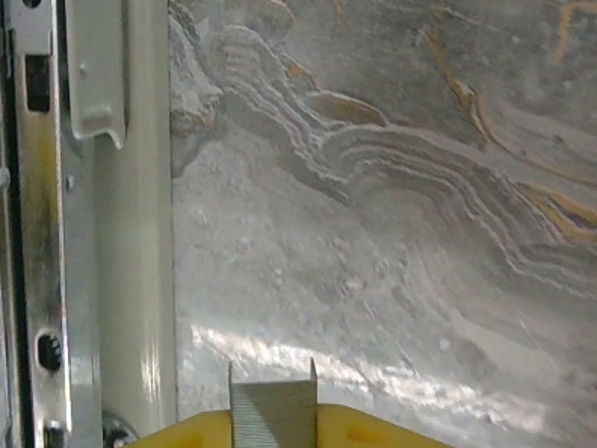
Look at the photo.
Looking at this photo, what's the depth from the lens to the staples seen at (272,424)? 3.5 inches
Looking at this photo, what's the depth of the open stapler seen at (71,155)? 4.4 inches
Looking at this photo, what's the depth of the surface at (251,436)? 3.5 inches
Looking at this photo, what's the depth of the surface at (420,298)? 5.3 inches
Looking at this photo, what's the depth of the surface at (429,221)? 5.1 inches
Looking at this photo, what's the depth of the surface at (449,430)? 5.6 inches
